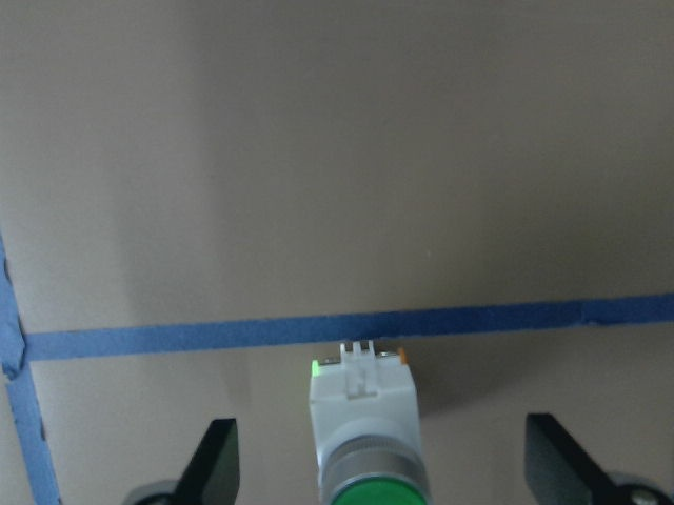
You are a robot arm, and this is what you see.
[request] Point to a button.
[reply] (363,405)
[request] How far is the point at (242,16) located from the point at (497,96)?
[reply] Close to 8.0cm.
